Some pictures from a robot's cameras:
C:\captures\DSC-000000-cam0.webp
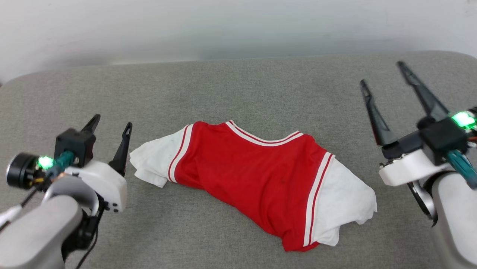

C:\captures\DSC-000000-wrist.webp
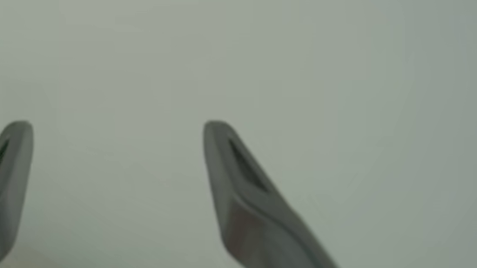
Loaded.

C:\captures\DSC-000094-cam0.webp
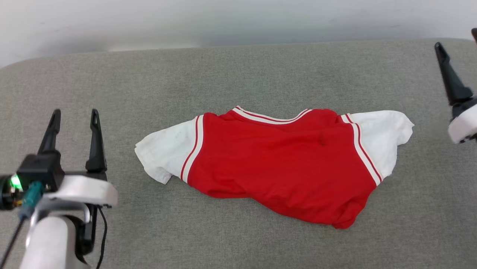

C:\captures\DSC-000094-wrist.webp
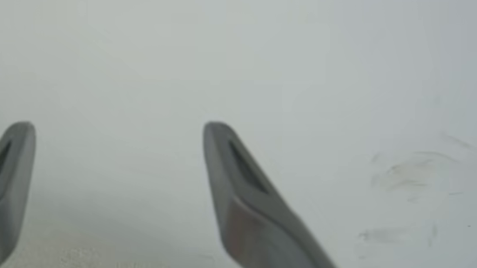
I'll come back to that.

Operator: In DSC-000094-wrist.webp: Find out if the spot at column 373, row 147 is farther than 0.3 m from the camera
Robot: Yes.
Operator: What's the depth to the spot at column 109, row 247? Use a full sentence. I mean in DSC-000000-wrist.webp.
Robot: The photo places the spot at column 109, row 247 at a depth of 0.58 m.
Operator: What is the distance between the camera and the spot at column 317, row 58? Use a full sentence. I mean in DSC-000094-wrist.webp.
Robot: The spot at column 317, row 58 appears at a camera distance of 0.49 m.
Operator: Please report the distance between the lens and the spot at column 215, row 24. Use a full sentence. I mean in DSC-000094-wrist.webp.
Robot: The photo places the spot at column 215, row 24 at a depth of 0.46 m.
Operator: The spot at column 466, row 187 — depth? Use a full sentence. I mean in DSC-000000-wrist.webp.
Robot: The z-distance from the camera to the spot at column 466, row 187 is 0.57 m.
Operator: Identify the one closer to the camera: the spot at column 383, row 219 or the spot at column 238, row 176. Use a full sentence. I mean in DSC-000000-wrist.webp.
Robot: Of the spot at column 383, row 219 and the spot at column 238, row 176, the shallower in depth is the spot at column 238, row 176.
